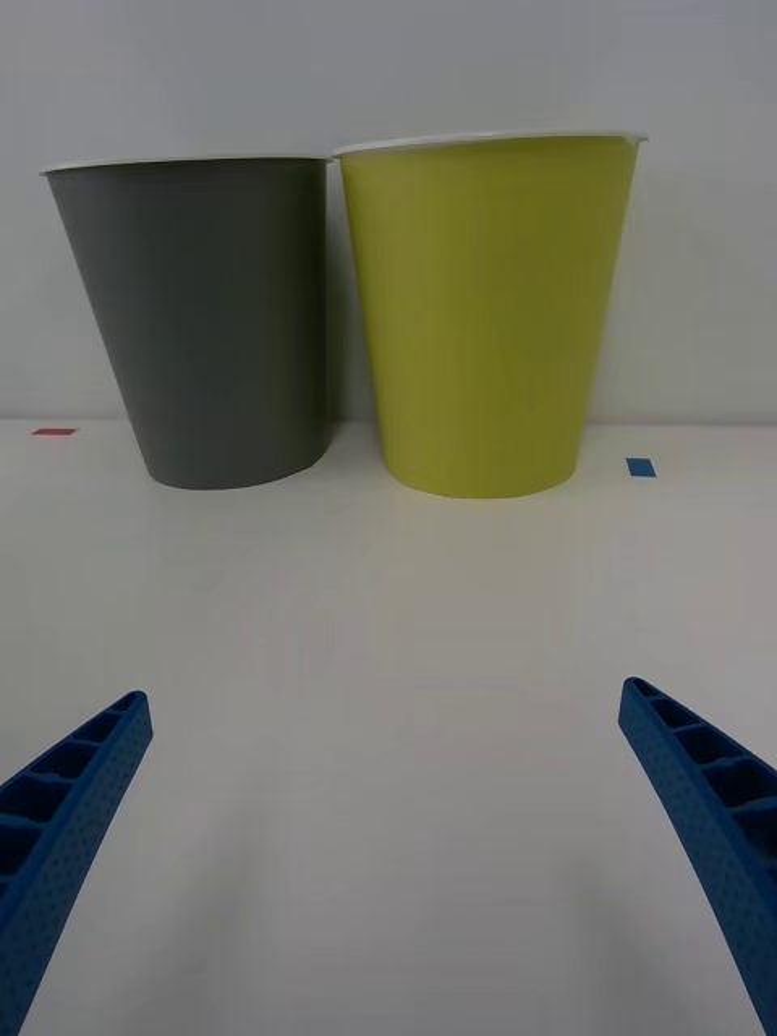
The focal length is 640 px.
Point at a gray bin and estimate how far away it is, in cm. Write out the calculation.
Location: (209, 311)
Endpoints: (185, 161), (191, 488)
Apparent size = sqrt((191 - 185)**2 + (488 - 161)**2) = 327 px
Physical size ~ 22.8 cm
Depth = focal length * physical size / apparent size = 640 * 22.8 / 327 = 44.6 cm
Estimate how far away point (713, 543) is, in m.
0.39
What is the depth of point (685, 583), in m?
0.36
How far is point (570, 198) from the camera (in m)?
0.37
